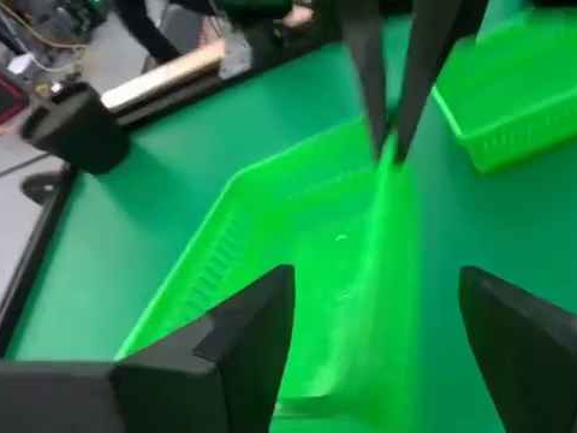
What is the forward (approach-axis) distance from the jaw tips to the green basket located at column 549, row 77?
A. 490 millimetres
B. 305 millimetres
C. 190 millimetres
B
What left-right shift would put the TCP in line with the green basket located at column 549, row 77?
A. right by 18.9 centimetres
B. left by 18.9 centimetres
A
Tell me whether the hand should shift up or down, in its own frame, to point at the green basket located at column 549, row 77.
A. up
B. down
A
